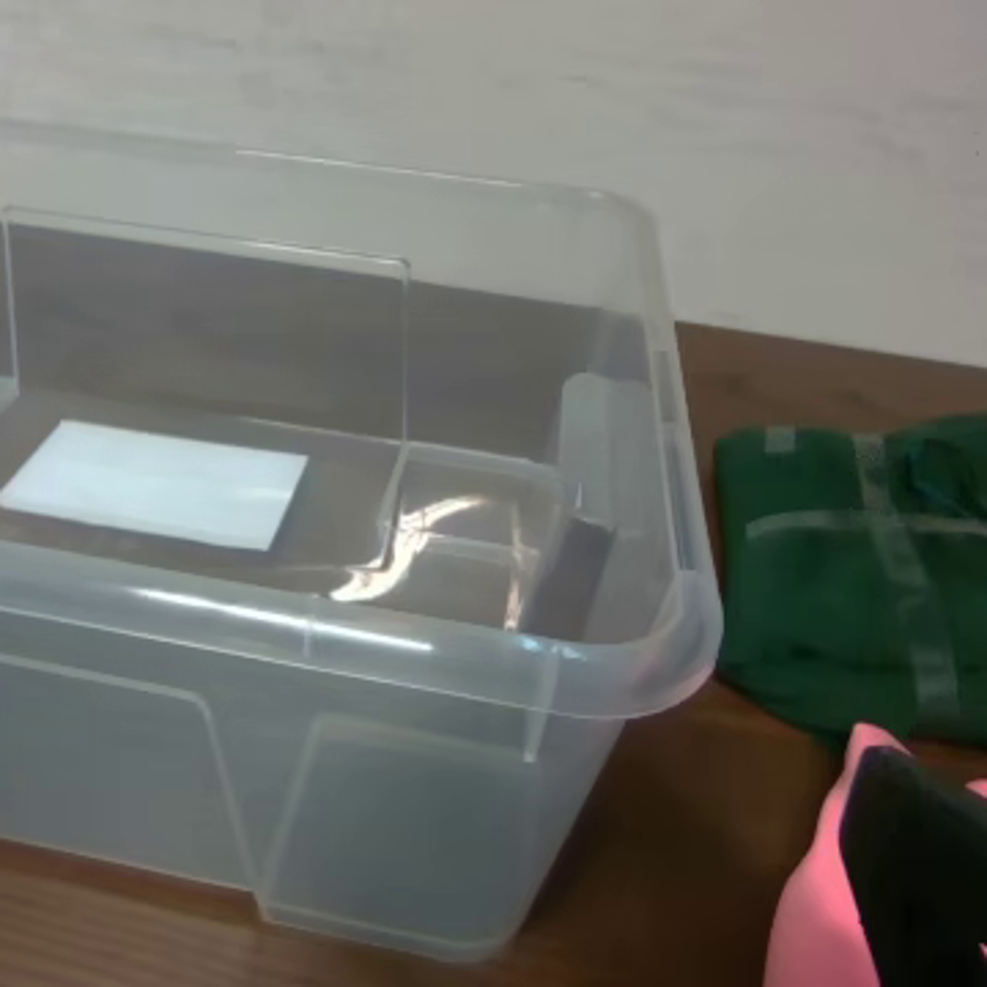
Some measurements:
Query: Compared to the container at (111,453), is the teal garment at (919,626) more to the left or to the right in this photo?
Result: right
Query: Tell me which way the pink garment at (810,944) should move sideways to be centred in the frame.
Result: left
Query: Image-space vertical direction needed to move the container at (111,453) onto the pink garment at (810,944): up or down?
Result: down
Query: Against the container at (111,453), is the pink garment at (810,944) farther from or nearer to the camera? Reply farther or closer.
Result: closer
Query: Image-space vertical direction needed to move the container at (111,453) onto the teal garment at (919,626): up or down?
Result: down
